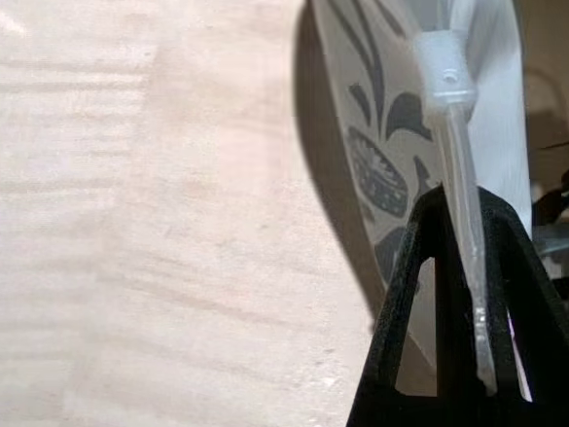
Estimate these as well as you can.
Less than 470 mm from the camera: is that where the spot at pixel (553,76) is? No
I want to know how far the spot at pixel (553,76) is from the spot at pixel (73,19). ~1068 mm
When you look at this picture and think about how far things are from the camera, which would you say is nearer, the spot at pixel (210,63) or the spot at pixel (13,273)? The spot at pixel (13,273)
How distant is the spot at pixel (210,63) from the spot at pixel (568,229)? ~633 mm
So is the spot at pixel (185,57) further from the camera than 500 mm, would you say? No
Not the pixel distance, the real one: how far is the spot at pixel (13,273) from the spot at pixel (233,354)? ~72 mm
Quick one: the spot at pixel (73,19) or the spot at pixel (233,354), which is farther out from the camera? The spot at pixel (73,19)
